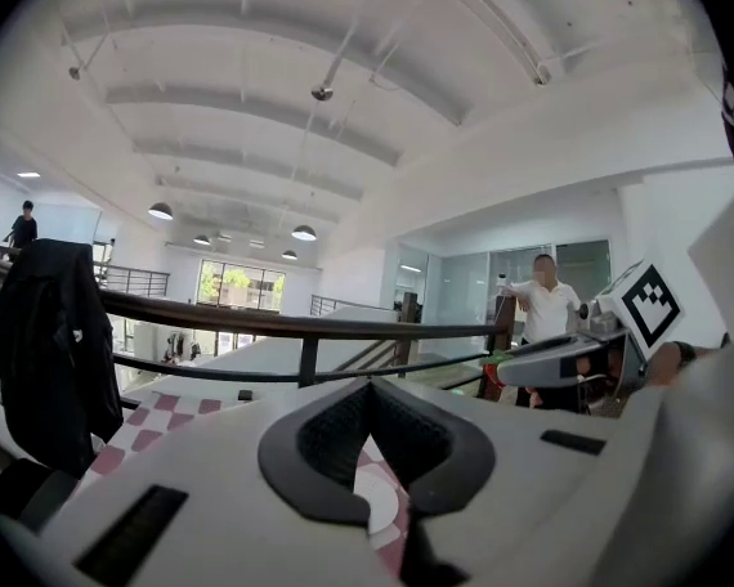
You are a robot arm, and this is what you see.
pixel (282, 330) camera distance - 64.7 centimeters
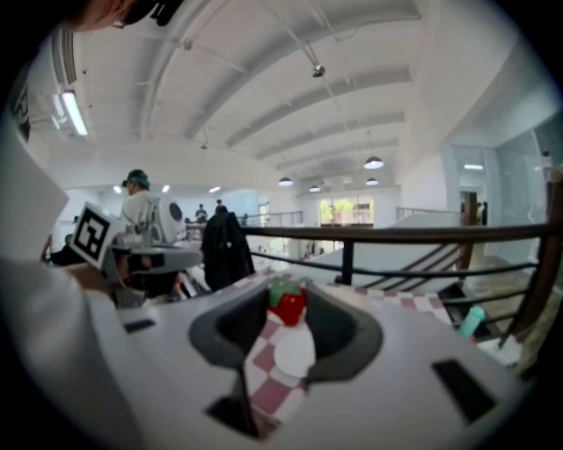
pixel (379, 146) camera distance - 391.7 centimeters
